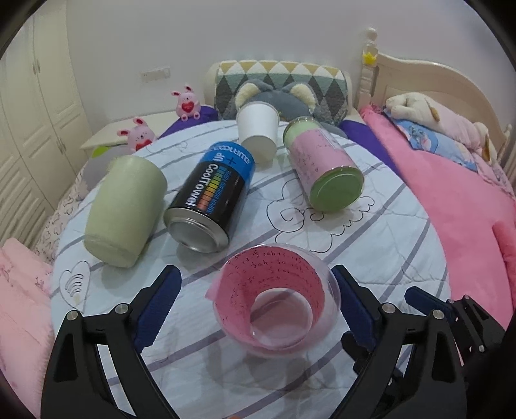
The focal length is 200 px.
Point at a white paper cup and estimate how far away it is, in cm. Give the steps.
Location: (257, 118)
Endpoints: (238, 132), (277, 132)
Size in the image = 277 − 238 = 39 px
Real size ≈ 5.6 cm
Distance = focal length × real size ÷ size in the image = 200 × 5.6 ÷ 39 = 28.7 cm
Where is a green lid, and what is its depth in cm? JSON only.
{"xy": [339, 187], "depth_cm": 18.8}
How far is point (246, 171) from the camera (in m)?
0.207
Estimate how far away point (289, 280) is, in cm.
13.5
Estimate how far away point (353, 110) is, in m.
0.887
